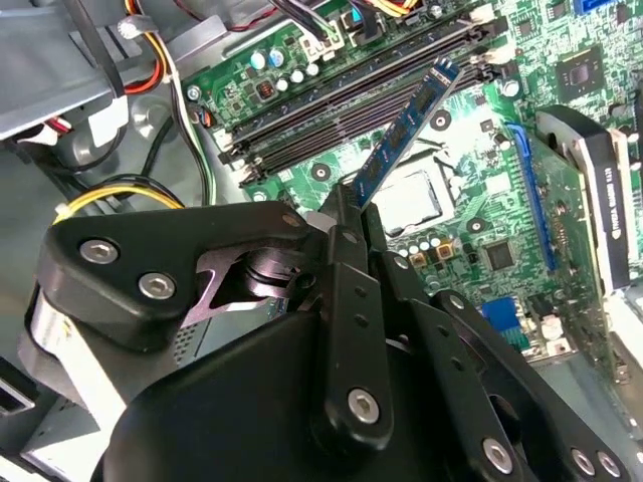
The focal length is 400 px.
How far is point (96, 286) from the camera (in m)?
0.068
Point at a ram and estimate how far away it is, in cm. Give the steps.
Pixel: (402, 132)
Edge pixels: (356, 198), (451, 63)
Apparent size = sqrt((451 - 356)^2 + (198 - 63)^2) = 165 px
Real size ≈ 5.9 cm
Depth = focal length * real size / apparent size = 400 * 5.9 / 165 = 14.3 cm
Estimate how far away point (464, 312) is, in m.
0.118
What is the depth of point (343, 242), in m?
0.120
